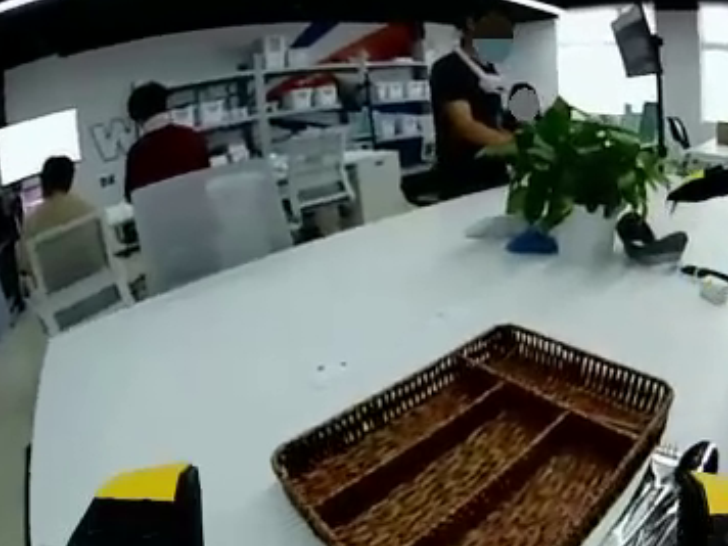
> Depth comparison between the point at [446, 471] and the point at [583, 346]: which is farther? Answer in JSON.
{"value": "point at [583, 346]"}
> Please report the distance between the lens and the point at [289, 275]. Answer in inches. Answer in JSON.
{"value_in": 38.9}
> what depth is the point at [422, 23] at
Answer in inches. Answer in JSON.
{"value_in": 210.7}
> From the camera's point of view, which is nearer: the point at [348, 221] or the point at [692, 401]? Answer in JSON.
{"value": "point at [692, 401]"}
